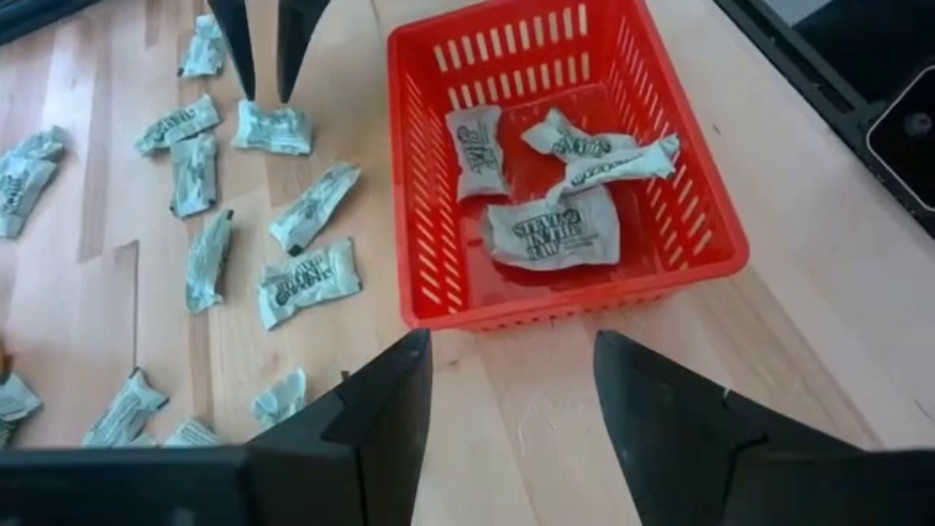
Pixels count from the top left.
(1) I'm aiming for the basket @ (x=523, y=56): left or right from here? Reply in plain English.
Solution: To grasp the basket @ (x=523, y=56), the jaws have to slide right.
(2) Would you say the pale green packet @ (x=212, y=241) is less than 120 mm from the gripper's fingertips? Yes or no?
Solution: No
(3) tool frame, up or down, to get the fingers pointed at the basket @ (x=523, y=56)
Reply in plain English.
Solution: To aim directly at the basket @ (x=523, y=56), the end effector must shift, in its own frame, up.
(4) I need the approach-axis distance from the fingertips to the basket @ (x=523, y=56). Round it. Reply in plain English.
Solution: The approach-axis offset between the TCP and the basket @ (x=523, y=56) is 16 cm.
